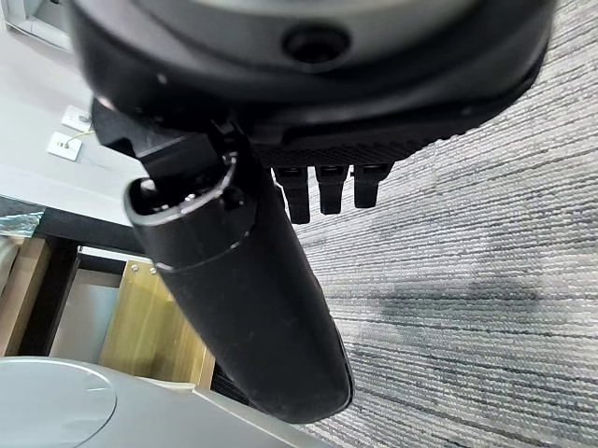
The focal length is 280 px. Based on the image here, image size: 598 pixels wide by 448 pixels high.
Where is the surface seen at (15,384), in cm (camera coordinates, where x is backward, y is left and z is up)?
(-12.7, 12.8, -6.8)

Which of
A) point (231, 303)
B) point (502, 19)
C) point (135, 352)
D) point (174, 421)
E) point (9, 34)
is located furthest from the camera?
point (9, 34)

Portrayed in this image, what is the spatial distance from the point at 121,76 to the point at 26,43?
130.6 cm

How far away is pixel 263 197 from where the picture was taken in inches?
2.48

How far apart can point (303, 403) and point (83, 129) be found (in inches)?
48.84

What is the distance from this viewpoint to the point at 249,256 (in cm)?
6.2

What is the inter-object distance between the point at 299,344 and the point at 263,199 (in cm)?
3.9

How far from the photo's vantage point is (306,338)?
0.073 meters

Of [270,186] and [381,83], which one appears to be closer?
[381,83]

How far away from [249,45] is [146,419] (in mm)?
101

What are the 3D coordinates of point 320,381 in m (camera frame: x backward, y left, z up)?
(-0.079, -0.007, -0.041)

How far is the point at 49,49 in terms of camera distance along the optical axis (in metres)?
0.914

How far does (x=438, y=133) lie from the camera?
55mm

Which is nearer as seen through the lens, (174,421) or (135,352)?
(174,421)

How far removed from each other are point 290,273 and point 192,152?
3.4cm

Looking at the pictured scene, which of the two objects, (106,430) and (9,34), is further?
(9,34)

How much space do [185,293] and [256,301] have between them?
16mm

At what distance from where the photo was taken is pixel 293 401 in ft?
0.263

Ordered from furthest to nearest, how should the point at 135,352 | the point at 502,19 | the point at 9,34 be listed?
the point at 9,34
the point at 135,352
the point at 502,19

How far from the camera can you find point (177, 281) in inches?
2.44

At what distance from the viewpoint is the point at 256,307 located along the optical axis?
0.066m

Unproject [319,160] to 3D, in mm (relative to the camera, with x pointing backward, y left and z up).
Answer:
(-72, -6, 19)

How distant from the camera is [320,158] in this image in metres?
0.071
